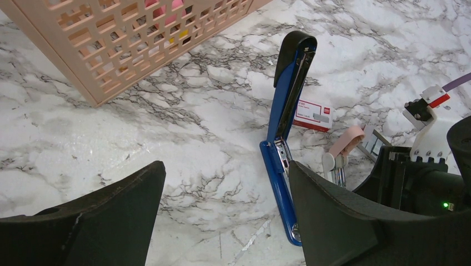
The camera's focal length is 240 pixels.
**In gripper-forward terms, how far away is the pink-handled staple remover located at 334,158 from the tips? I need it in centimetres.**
11.5cm

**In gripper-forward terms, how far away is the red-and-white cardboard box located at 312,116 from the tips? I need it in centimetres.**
16.9cm

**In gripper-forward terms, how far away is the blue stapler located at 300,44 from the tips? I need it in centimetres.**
12.2cm

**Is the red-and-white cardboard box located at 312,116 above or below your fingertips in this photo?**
above

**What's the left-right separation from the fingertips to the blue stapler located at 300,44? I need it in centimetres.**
right: 6.5cm

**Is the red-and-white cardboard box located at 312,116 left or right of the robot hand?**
right

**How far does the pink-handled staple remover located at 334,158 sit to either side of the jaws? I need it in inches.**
right: 5.8in

